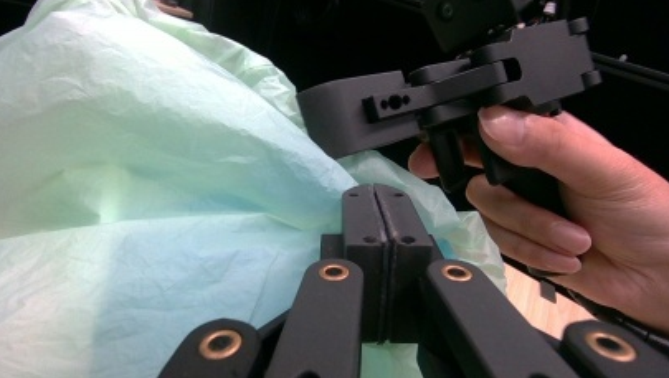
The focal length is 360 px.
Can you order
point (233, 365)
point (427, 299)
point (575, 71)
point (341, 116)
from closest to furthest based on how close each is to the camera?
point (233, 365), point (427, 299), point (341, 116), point (575, 71)

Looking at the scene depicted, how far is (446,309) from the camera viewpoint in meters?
0.064

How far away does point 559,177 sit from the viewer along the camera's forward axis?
15.1cm

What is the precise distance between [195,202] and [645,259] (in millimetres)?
198

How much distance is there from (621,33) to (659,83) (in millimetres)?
184

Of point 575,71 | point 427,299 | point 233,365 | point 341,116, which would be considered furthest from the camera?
point 575,71

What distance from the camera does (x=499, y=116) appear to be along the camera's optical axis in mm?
132

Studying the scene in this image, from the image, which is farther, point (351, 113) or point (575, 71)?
point (575, 71)

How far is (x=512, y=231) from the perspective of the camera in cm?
18.6

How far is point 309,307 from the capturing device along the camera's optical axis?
64 millimetres

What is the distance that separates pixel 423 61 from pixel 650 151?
75.1 centimetres

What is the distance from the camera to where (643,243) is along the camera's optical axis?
0.514 ft

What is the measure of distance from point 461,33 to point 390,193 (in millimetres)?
107

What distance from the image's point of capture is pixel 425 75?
0.131 metres

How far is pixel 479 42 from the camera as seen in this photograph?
17.5cm

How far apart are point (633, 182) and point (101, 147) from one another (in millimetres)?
209

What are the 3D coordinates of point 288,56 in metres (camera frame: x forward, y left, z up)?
(1.577, 0.202, 0.580)

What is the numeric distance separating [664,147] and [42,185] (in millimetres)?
1433

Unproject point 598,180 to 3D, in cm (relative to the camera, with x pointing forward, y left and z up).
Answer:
(14.7, -11.1, 0.3)

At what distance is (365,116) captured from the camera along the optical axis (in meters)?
0.122

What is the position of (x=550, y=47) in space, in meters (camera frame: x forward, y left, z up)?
(0.138, -0.084, 0.055)

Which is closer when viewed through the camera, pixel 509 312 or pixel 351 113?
pixel 509 312

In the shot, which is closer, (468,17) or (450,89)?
(450,89)
